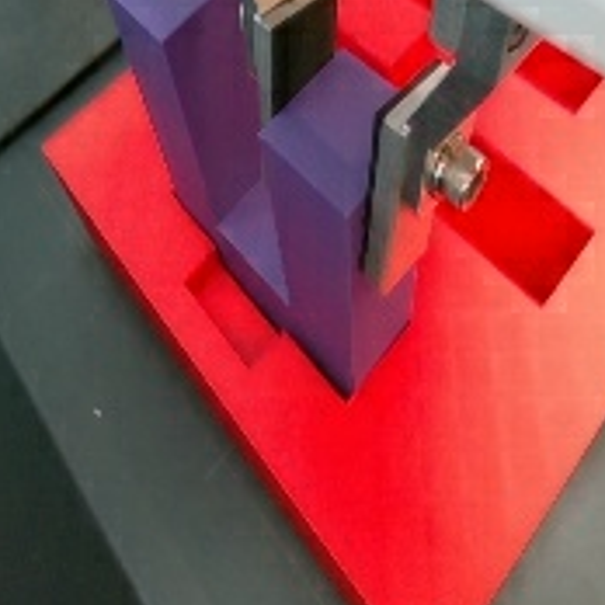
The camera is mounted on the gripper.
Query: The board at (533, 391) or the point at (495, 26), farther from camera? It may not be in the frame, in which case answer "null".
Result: The board at (533, 391)
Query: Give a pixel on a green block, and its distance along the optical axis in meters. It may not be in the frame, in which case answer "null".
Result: null
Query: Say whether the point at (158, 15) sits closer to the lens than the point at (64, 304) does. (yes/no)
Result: Yes
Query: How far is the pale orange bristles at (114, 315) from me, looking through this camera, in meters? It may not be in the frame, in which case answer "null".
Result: null
